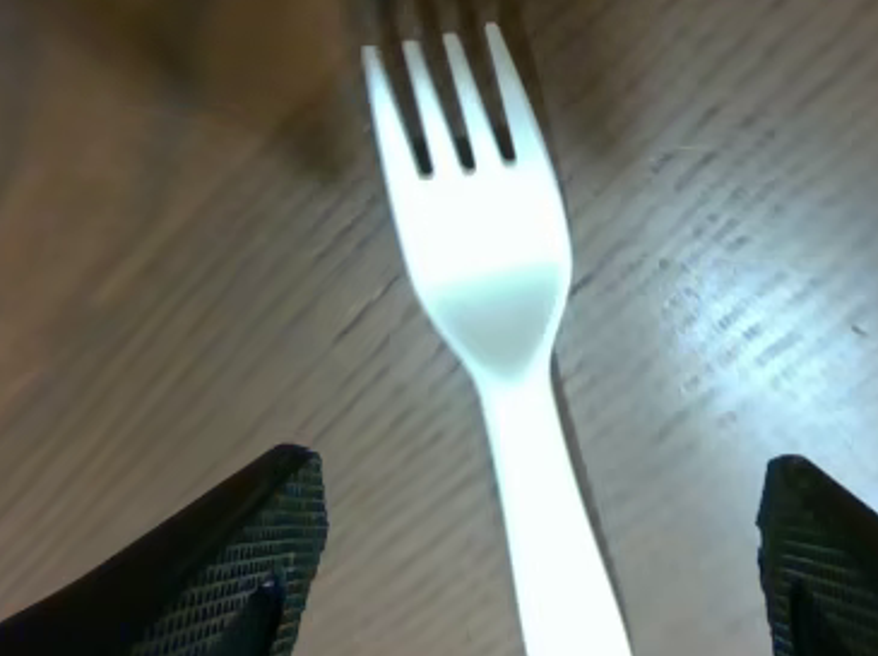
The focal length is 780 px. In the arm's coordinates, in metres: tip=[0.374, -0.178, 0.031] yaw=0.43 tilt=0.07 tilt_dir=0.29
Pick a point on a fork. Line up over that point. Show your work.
Fork: pixel (482, 229)
Going straight down, the gripper lands at: (521, 346)
Offset right in the image ≈ -0.006 m
Offset up in the image ≈ 0.021 m
Image right, in the arm's axes = (cos(yaw), sin(yaw)) = (cos(0.43), sin(0.43)) = (0.909, 0.417)
Image up, in the arm's axes = (-sin(yaw), cos(yaw)) = (-0.417, 0.909)
Move = offset right × image right + offset up × image up = -0.006 × (0.909, 0.417) + 0.021 × (-0.417, 0.909) = (-0.014, 0.017) m
New position = tip + move = (0.374, -0.178) + (-0.014, 0.017) = (0.360, -0.161) m
Length of the move = √((-0.014)² + 0.017²) = 0.022 m
Lined up to begin with (within 0.02 m)? 0.022 ≥ 0.02, so no
